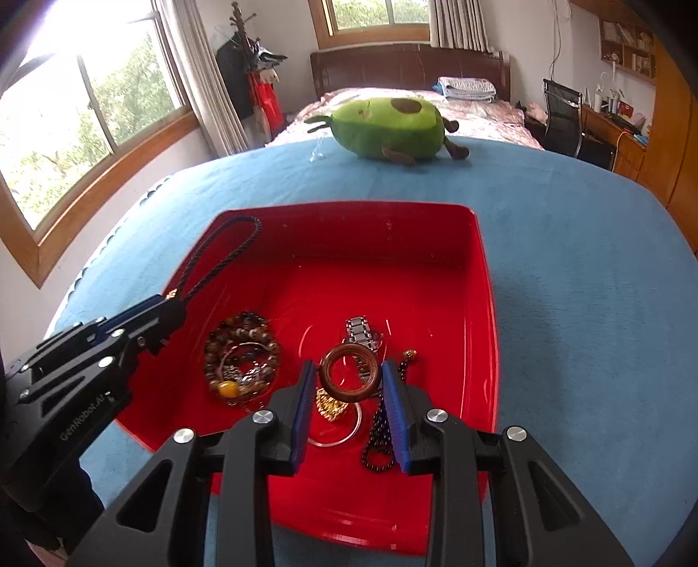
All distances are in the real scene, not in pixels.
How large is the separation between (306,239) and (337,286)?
0.189 feet

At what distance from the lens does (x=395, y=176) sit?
0.35 metres

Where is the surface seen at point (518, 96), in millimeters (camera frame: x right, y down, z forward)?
(1557, -1852, 1557)

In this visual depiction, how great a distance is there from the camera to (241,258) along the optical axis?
0.947 ft

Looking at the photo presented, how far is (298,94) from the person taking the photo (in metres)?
2.02

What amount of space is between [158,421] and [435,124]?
502mm

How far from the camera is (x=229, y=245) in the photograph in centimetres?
27.0

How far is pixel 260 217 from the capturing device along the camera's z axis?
24.8 centimetres

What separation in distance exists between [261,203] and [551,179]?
0.47 metres

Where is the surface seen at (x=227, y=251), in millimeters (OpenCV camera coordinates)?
(-133, -51, 272)

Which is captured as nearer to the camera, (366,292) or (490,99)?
(366,292)

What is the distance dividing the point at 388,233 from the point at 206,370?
7.80 inches

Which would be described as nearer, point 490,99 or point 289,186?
point 289,186

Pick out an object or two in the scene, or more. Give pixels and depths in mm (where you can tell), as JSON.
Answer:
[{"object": "metal watch band", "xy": [360, 332]}, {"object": "bead bracelet", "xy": [242, 345]}, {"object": "red tray", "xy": [483, 280], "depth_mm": 158}, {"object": "green avocado plush", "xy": [388, 127], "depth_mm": 331}, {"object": "brown ring", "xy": [351, 373]}]

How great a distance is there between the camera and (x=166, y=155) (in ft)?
3.98

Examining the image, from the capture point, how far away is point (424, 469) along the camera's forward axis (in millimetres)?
63

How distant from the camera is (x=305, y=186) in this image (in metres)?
0.38

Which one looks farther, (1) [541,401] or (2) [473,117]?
(2) [473,117]
